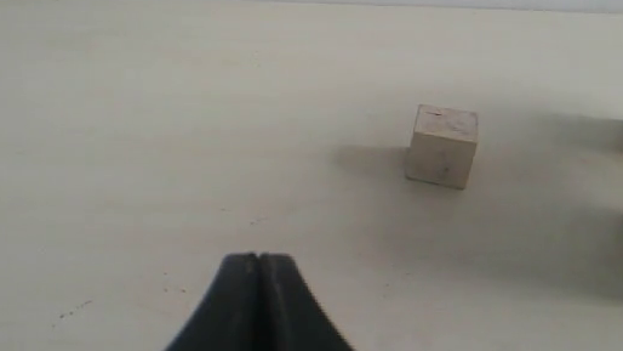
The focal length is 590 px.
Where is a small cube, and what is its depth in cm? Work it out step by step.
Pixel: (444, 142)
Edge pixels: (434, 182), (450, 110)
Span in pixels = sqrt((450 - 434)^2 + (182 - 110)^2) = 74 px
Physical span: about 5.1 cm
Distance from the camera = focal length * physical span / span in pixels = 590 * 5.1 / 74 = 40.7 cm
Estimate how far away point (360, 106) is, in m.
0.49
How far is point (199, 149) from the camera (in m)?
0.44
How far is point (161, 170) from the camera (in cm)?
42.0
